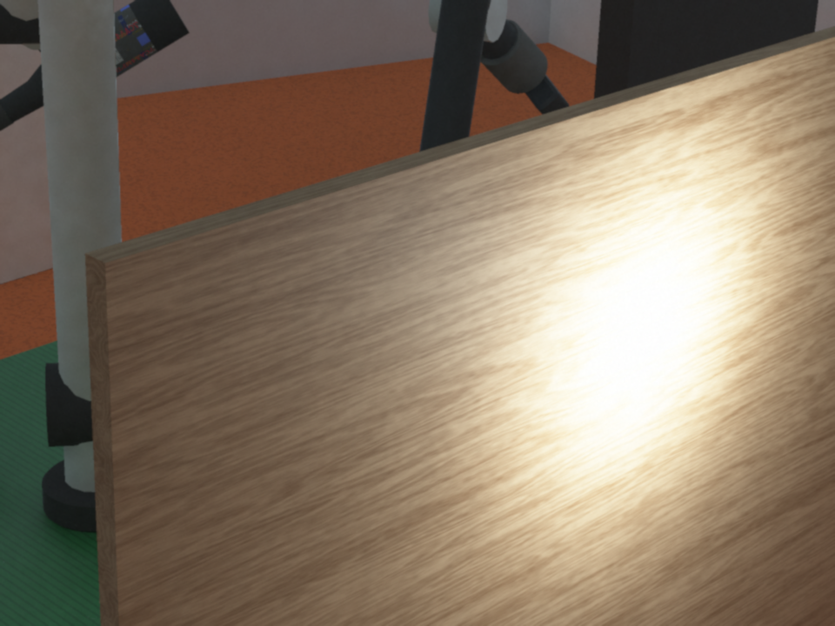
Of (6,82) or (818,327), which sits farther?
(6,82)

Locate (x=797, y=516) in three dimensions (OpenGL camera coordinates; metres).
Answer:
(0.371, -0.198, -1.848)

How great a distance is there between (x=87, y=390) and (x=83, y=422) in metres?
0.033

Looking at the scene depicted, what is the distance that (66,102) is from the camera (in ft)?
5.399

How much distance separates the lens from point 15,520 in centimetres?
188.3

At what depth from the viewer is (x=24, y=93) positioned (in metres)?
2.040

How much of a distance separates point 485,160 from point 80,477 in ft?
2.314

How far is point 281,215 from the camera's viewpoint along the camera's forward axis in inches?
47.52

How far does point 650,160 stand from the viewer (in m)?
1.481

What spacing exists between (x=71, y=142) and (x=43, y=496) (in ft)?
1.318

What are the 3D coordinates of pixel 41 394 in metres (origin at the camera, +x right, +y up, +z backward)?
(-0.425, -0.092, -2.138)

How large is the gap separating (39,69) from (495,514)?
842 mm

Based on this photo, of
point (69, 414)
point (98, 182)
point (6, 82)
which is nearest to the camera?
point (98, 182)

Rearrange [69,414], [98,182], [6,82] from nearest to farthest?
[98,182] → [69,414] → [6,82]

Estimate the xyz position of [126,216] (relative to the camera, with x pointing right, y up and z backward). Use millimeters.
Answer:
(-710, 237, -4618)

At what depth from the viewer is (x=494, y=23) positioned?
2.078 m

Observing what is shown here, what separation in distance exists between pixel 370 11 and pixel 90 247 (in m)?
4.142

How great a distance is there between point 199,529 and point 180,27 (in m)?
0.921

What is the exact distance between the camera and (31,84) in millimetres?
2040

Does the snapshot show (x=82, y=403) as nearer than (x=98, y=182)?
No

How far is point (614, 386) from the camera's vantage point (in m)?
1.545

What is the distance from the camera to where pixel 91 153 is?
167.6 cm
